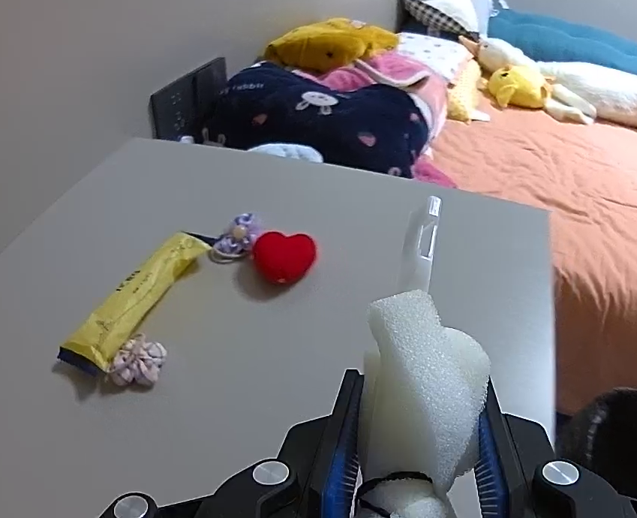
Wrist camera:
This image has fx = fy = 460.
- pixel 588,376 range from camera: 0.815 m
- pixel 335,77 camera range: 0.701 m
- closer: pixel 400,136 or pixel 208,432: pixel 208,432
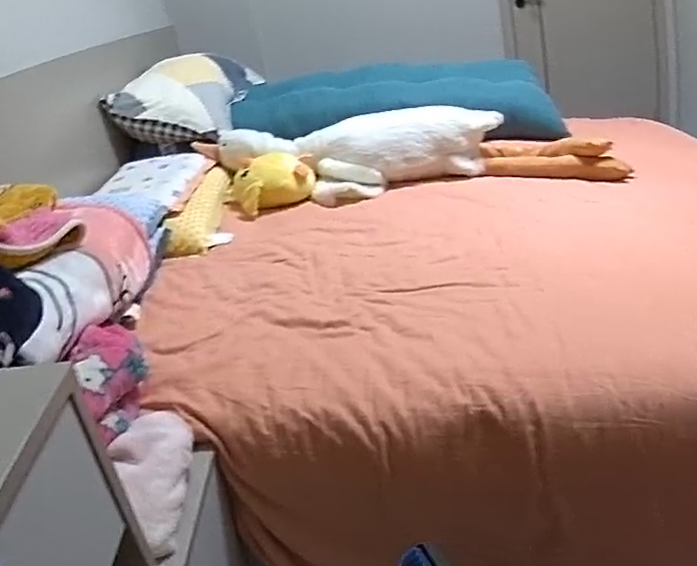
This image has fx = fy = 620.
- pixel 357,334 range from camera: 0.981 m
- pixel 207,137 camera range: 1.792 m
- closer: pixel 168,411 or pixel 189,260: pixel 168,411
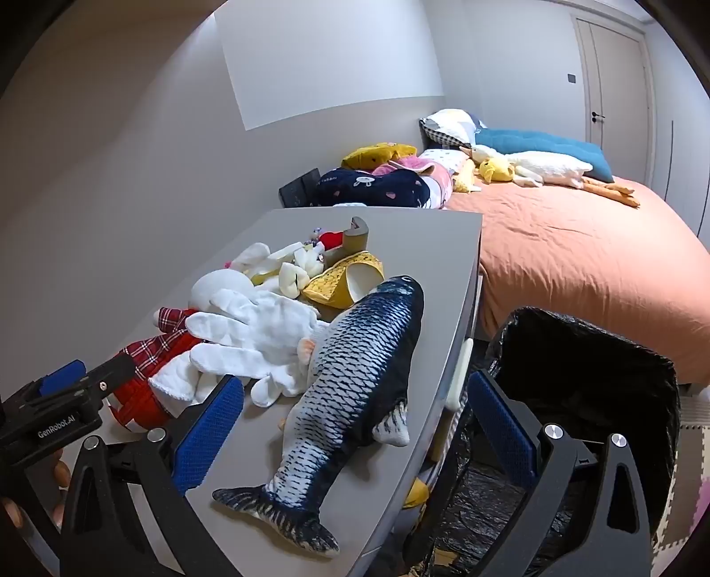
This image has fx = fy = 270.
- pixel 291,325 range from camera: 0.244 m
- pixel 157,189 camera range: 0.374 m
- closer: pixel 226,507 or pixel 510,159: pixel 226,507
